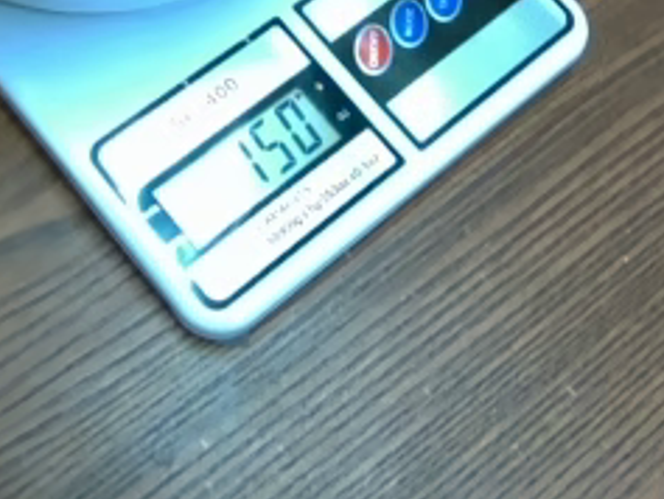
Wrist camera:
Prompt: Does a 0.89 centimetres opening suffice to grasp the display at (289, 135) across its width?
Response: No.

Prompt: Please, the length of the display at (289, 135)? Say it as you would aloud.
Response: Five centimetres.

Prompt: In three-dimensional space, how far apart are the display at (289, 135) and the scale at (253, 74)? Say it as you would aloud.
Response: Two centimetres.

